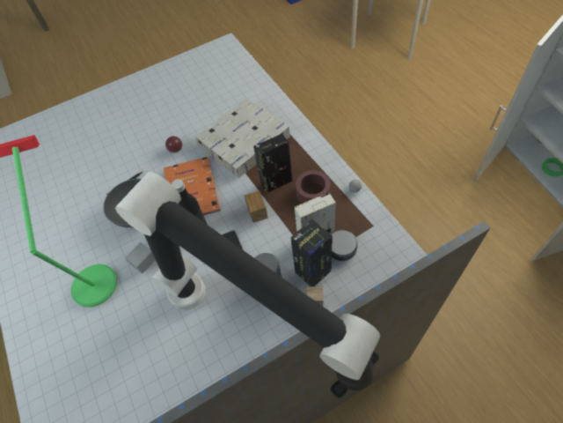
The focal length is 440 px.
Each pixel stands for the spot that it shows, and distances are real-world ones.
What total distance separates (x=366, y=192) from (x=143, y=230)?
0.770 meters

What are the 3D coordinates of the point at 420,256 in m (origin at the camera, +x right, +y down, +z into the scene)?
(0.385, 0.125, 1.205)

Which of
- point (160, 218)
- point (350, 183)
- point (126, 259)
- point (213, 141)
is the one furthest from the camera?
point (213, 141)

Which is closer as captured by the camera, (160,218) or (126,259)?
(160,218)

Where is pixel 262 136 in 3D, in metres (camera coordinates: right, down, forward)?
(-0.062, -0.246, 1.430)

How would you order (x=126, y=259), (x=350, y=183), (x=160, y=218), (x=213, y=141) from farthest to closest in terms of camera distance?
(x=213, y=141) → (x=350, y=183) → (x=126, y=259) → (x=160, y=218)

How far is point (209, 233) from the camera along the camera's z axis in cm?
74.7

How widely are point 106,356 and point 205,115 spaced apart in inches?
34.24

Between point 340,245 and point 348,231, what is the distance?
0.053 meters

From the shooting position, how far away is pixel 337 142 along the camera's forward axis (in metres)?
2.463

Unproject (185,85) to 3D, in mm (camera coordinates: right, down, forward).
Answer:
(-369, -481, 1674)

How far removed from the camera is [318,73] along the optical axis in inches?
109.94

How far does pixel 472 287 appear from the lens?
1936 millimetres

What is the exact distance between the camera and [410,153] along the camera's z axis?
93.57 inches

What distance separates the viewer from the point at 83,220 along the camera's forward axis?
136.5cm

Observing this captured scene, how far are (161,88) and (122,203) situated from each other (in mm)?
1071

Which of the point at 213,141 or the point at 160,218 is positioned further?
the point at 213,141

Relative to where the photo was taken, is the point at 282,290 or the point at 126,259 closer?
the point at 282,290

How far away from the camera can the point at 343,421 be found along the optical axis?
5.532 feet

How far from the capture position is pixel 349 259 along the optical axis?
1.213 meters

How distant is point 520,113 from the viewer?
2134 mm

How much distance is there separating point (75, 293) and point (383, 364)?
103.9cm

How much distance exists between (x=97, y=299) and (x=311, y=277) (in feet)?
1.940
